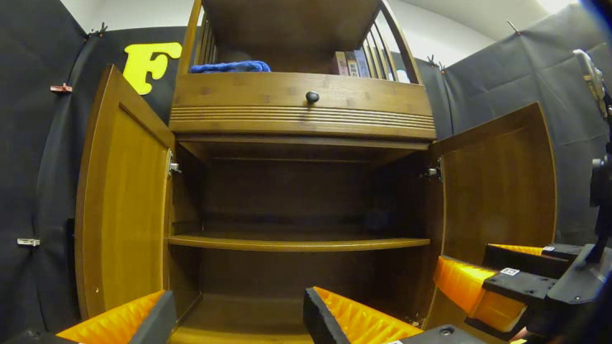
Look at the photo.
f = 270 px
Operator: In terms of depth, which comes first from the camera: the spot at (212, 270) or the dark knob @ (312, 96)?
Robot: the dark knob @ (312, 96)
